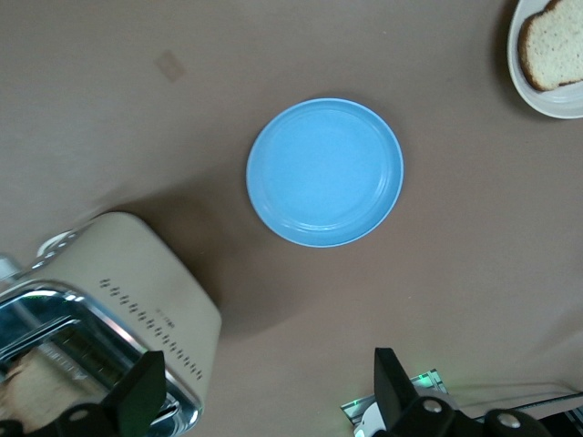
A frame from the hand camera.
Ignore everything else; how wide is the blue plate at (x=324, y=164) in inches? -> about 7.9 inches
